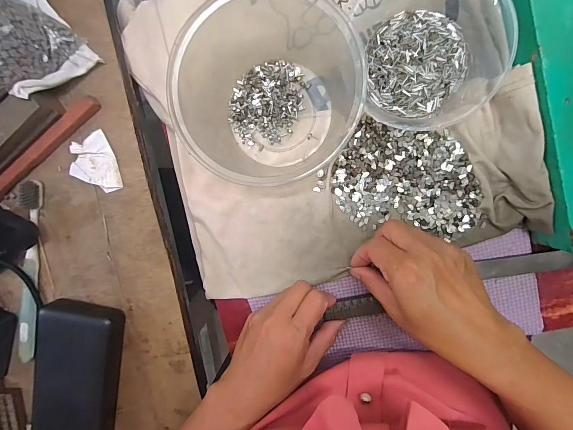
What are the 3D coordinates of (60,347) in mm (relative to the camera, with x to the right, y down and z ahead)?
(-215, 127, 291)

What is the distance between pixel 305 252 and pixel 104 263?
0.20 metres

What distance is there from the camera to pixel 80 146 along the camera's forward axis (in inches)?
11.15

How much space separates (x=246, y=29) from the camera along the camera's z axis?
0.956 feet

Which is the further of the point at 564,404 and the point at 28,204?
the point at 28,204

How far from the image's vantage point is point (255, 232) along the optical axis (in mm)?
307

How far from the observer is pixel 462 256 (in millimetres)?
235

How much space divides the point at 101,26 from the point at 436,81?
29.5cm

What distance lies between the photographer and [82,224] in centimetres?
29.9

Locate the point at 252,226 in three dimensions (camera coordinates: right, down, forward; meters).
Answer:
(-0.034, 0.012, 0.306)

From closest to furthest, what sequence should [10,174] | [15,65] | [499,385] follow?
[499,385]
[15,65]
[10,174]

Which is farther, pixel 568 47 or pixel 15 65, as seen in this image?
pixel 15 65

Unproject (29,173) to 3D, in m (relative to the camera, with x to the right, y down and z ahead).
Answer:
(-0.243, -0.038, 0.294)

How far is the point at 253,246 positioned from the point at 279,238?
0.03 metres

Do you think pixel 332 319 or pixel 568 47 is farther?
pixel 332 319

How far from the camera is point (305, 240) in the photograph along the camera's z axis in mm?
302

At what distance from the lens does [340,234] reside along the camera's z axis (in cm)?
29.8

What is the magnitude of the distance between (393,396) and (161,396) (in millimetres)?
228

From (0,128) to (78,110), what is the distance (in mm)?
64

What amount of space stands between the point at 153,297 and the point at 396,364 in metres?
0.24

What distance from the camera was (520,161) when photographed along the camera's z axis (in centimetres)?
25.1

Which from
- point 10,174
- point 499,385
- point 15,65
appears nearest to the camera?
point 499,385

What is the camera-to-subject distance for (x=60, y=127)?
27.8 centimetres
